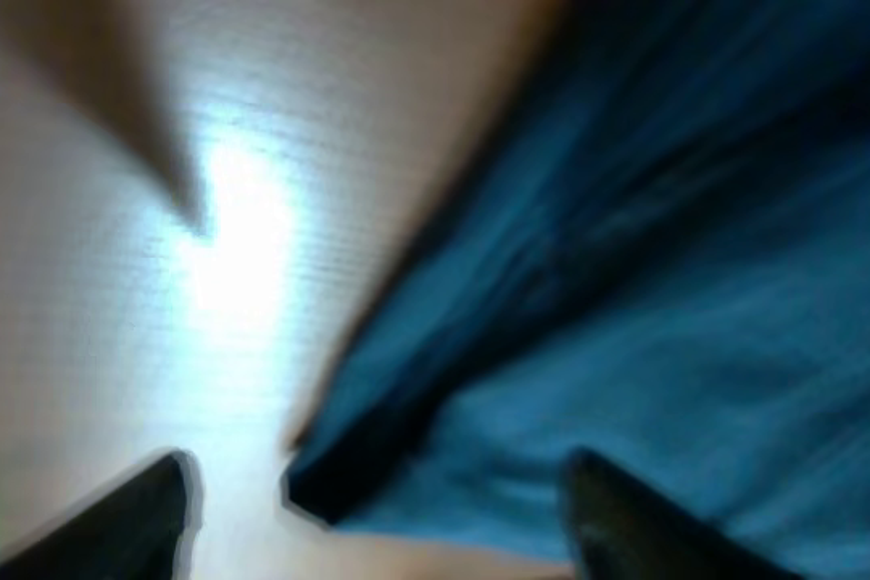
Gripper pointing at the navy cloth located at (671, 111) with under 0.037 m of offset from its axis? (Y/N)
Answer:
N
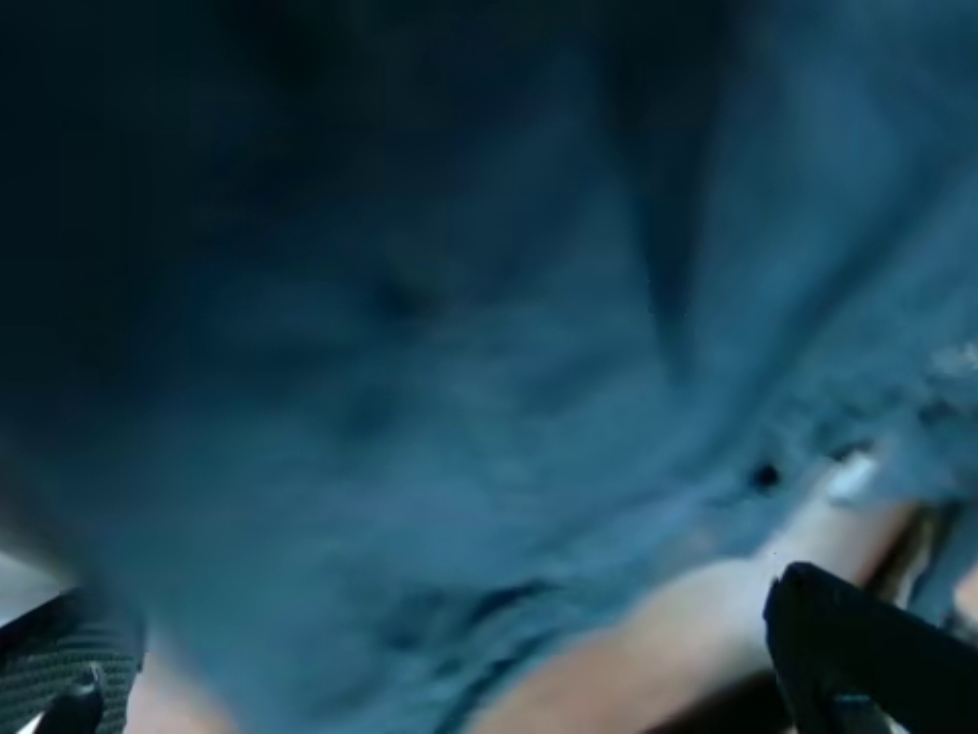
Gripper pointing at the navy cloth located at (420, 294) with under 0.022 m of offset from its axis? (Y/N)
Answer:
N
